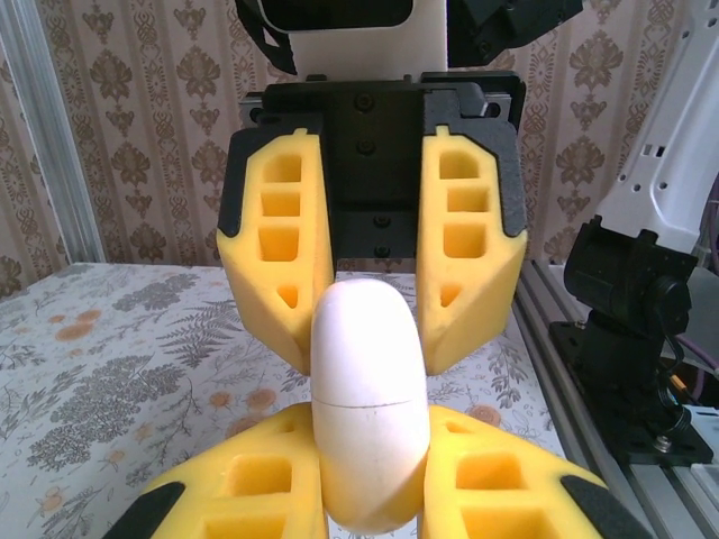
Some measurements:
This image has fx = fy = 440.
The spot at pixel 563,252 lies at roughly 703 millimeters from the camera.
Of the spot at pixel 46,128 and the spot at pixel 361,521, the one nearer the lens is the spot at pixel 361,521.
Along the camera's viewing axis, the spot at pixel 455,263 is 103 millimeters out.
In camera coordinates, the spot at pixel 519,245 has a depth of 105 millimeters.
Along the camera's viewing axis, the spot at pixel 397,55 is 142 millimeters out.
